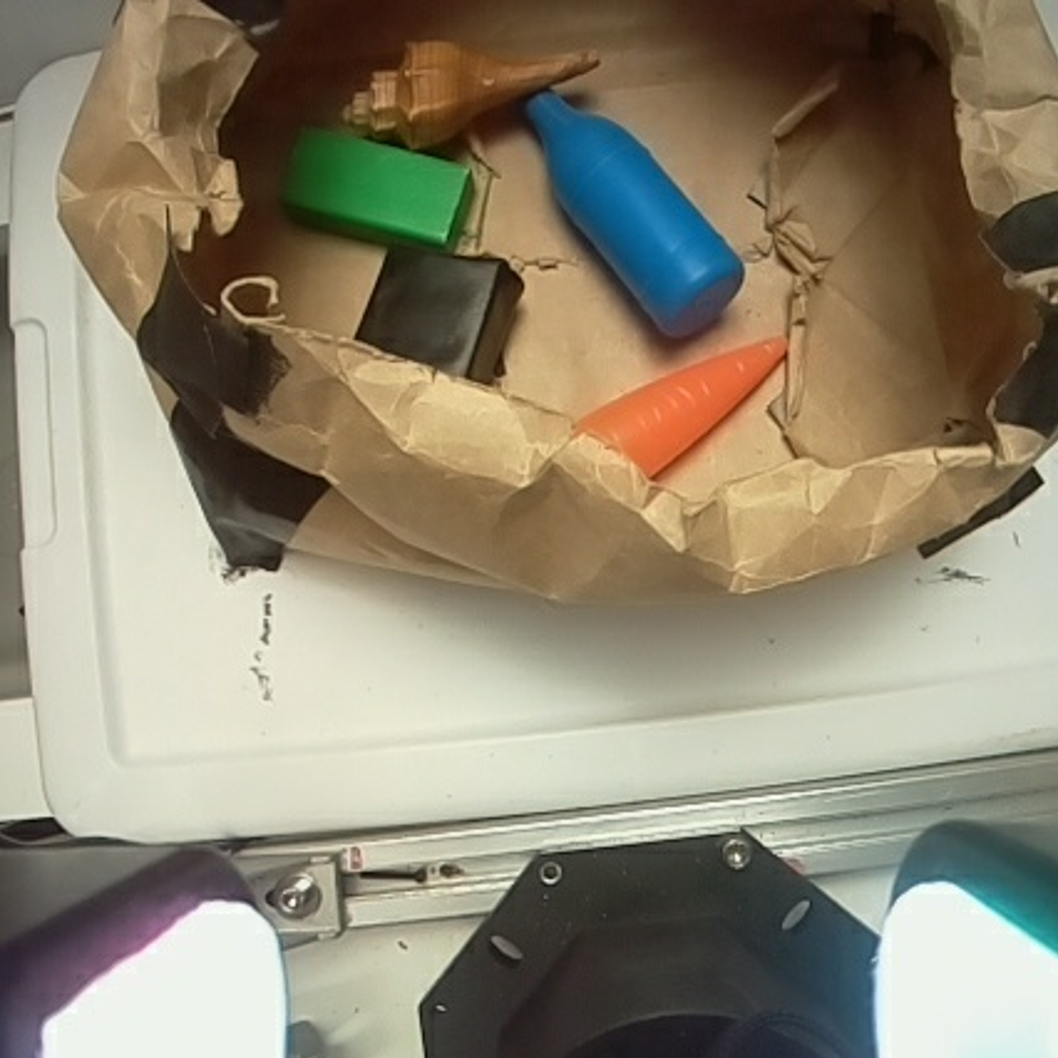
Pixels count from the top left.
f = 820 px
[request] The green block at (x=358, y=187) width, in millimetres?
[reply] About 32 mm.
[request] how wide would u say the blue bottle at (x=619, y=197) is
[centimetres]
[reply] About 3.1 cm.
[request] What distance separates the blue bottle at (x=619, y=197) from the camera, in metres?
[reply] About 0.266 m.
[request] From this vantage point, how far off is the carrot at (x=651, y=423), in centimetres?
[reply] About 27.4 cm.
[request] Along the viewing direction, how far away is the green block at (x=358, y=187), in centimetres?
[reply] About 27.4 cm.
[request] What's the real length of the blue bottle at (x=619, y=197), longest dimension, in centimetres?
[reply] About 10.2 cm.
